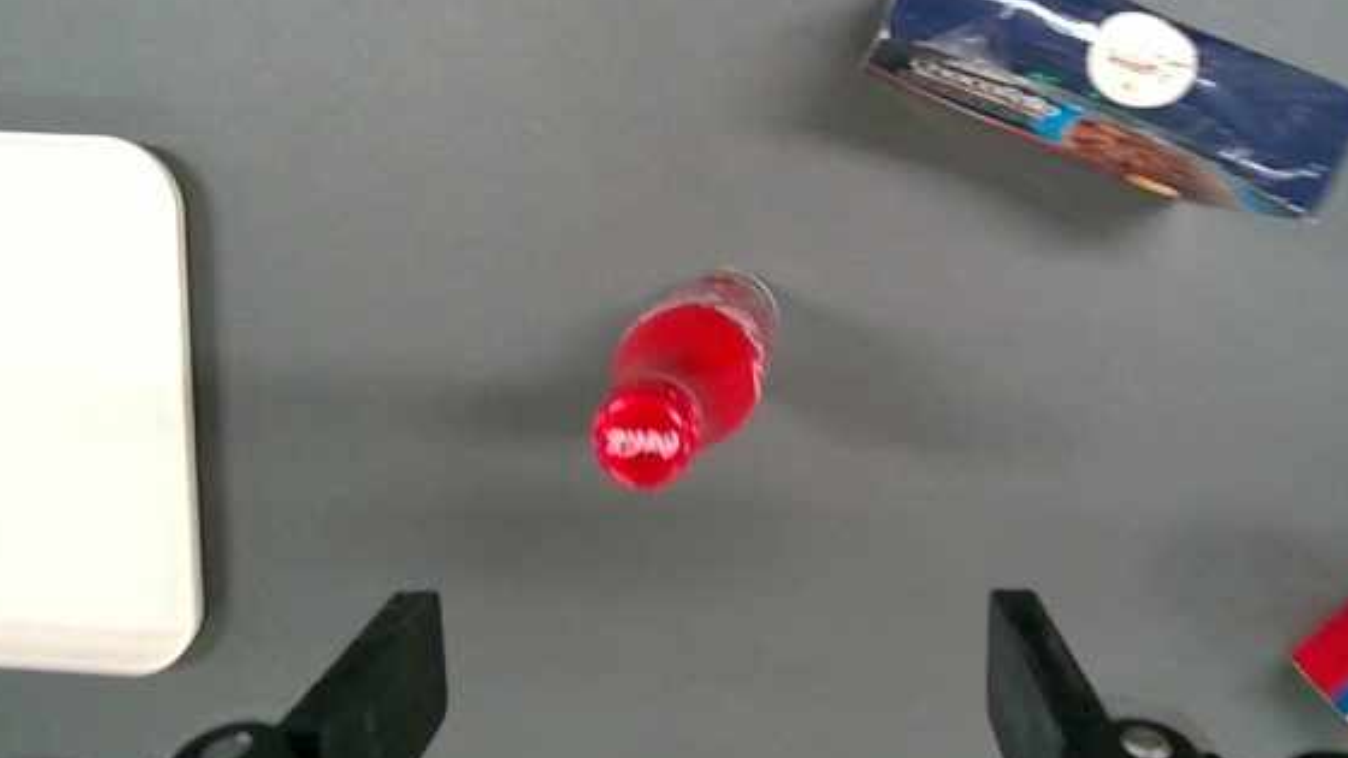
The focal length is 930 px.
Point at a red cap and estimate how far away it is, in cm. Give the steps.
Position in the image: (648, 422)
Opposite edges: (595, 435), (696, 435)
Apparent size = 696 - 595 = 101 px
Physical size: about 2.8 cm
Distance = focal length * physical size / apparent size = 930 * 2.8 / 101 = 25.8 cm
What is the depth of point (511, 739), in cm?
46.7
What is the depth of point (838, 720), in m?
0.458
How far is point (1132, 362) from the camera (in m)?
0.428
